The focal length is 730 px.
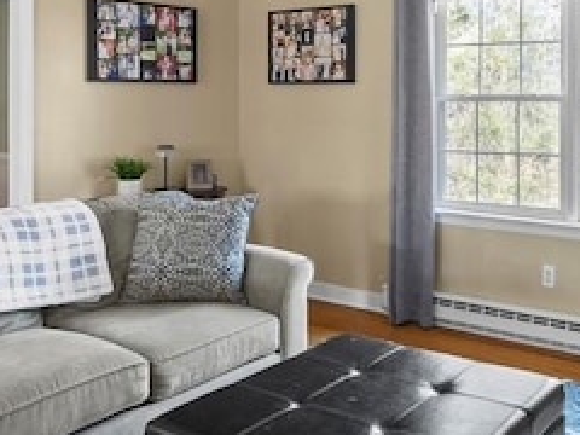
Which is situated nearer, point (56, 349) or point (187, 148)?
point (56, 349)

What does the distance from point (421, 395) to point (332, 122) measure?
279 centimetres

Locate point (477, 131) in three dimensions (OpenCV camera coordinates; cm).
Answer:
(109, -49, 409)

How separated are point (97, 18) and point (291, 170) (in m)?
1.52

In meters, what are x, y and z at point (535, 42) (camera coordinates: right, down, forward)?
(1.34, -0.96, 3.75)

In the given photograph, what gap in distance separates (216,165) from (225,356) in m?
2.49

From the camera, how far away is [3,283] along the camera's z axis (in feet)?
9.72

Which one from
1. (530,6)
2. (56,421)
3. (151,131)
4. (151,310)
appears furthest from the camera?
(151,131)

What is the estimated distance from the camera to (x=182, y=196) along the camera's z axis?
346 centimetres

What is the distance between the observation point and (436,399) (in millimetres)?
2137

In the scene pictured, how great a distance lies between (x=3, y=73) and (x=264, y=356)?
225 inches

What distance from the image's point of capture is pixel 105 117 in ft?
15.0

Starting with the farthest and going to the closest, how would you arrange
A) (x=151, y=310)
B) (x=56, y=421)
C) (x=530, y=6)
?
(x=530, y=6) → (x=151, y=310) → (x=56, y=421)

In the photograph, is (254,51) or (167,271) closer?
(167,271)

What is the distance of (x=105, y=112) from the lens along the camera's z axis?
4576 mm

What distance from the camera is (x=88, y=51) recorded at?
4432 millimetres

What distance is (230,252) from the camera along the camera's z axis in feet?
10.6

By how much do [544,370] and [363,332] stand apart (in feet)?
3.61

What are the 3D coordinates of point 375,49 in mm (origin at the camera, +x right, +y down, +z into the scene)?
(530, -1039, 4405)

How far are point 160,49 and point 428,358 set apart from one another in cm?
305

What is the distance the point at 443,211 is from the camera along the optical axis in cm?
422

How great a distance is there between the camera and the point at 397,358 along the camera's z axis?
2.46 metres

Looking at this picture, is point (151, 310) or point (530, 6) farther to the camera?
point (530, 6)
